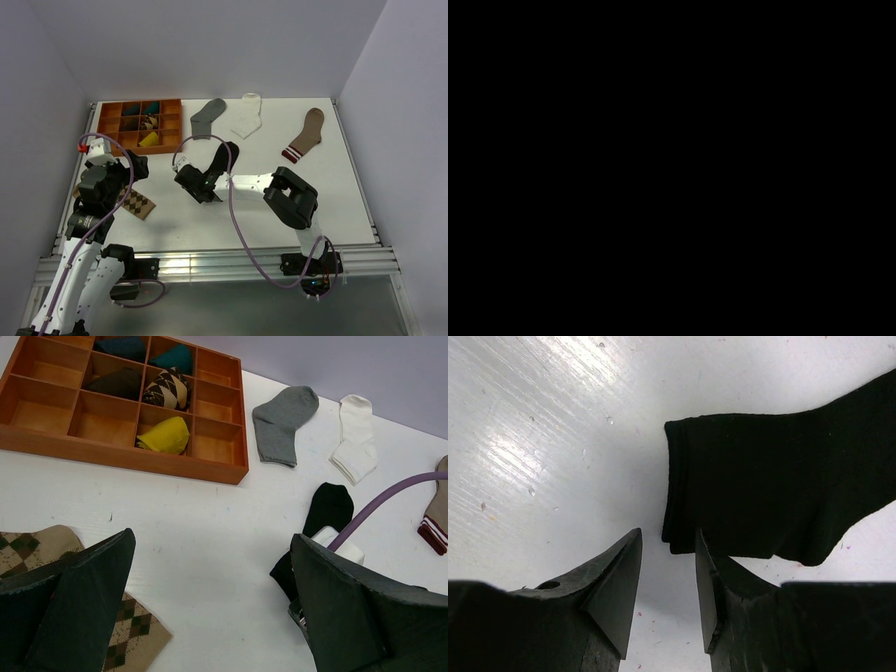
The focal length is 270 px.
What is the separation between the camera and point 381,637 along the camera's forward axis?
65 mm

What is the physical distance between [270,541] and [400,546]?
0.29 meters

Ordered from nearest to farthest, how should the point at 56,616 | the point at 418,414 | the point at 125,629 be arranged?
1. the point at 56,616
2. the point at 125,629
3. the point at 418,414

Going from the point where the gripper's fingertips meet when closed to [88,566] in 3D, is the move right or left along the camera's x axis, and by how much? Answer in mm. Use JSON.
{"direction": "left", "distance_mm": 43}

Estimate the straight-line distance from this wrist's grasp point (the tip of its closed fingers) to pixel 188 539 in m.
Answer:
0.25

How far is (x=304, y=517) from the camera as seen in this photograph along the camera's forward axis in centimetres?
48.6

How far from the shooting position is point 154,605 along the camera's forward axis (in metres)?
0.35

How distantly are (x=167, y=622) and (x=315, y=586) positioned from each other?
0.924 feet

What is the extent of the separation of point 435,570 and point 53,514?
2.248 ft

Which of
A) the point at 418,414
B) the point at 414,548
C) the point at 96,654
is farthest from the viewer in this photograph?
the point at 418,414

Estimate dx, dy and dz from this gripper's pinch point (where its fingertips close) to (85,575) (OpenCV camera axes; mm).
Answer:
(-43, 7, -52)

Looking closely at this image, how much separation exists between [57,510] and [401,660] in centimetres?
39.0

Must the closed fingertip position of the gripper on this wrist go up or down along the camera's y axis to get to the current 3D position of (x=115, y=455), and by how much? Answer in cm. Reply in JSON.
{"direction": "up", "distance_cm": 8.8}

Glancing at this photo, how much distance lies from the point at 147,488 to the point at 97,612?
31.6cm

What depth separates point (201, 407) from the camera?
508 millimetres

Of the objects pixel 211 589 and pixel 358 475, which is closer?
pixel 211 589

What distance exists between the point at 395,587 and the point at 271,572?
34.9cm

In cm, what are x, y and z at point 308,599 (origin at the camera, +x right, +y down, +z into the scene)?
(3.7, 4.1, 11.9)

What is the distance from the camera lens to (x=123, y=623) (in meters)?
0.32

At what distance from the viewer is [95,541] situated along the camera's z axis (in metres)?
0.35

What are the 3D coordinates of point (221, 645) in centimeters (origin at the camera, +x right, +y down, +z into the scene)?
(-0.2, 18.2, 35.4)

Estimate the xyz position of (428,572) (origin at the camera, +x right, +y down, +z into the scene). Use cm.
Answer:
(40.8, 13.2, 53.7)

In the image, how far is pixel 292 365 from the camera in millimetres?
586

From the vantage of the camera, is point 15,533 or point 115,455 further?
point 115,455

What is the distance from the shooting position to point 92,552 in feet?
0.35

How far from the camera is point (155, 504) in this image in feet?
1.32

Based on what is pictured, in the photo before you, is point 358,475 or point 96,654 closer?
point 96,654
